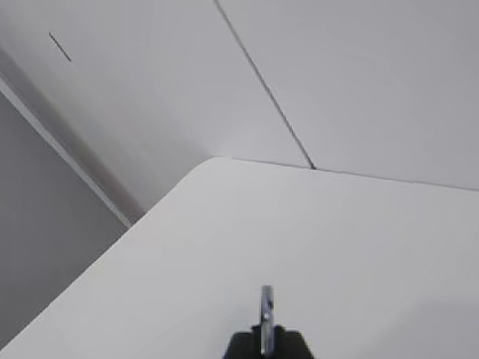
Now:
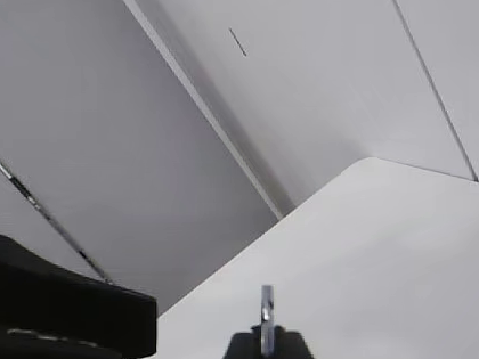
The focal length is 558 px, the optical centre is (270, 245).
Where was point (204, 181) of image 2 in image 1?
[39, 194]
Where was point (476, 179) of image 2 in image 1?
[313, 167]
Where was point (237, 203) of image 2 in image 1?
[80, 215]
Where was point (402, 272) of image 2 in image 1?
[254, 266]
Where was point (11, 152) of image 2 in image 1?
out of view
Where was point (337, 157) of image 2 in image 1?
[179, 158]
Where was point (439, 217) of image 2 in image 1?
[284, 207]
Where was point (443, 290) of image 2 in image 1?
[294, 278]
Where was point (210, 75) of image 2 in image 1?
[31, 79]
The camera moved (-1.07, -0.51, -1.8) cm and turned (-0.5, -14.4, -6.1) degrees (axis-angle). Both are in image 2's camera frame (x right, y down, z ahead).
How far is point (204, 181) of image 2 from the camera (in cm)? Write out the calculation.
In image 1: (39, 194)
Lens distortion: small
With the camera's turn undone = (39, 194) rotated by (0.5, 14.4, 6.1) degrees = (197, 177)
Disparity in x = 197 - 204 = -7 px, too small to triangulate
Depth by eye ≈ 116.6 cm
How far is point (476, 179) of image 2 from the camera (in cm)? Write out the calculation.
In image 1: (313, 167)
Lens distortion: small
With the camera's turn undone = (313, 167) rotated by (0.5, 14.4, 6.1) degrees = (469, 171)
Disparity in y = 171 - 179 = -8 px, too small to triangulate
Depth by eye ≈ 54.2 cm
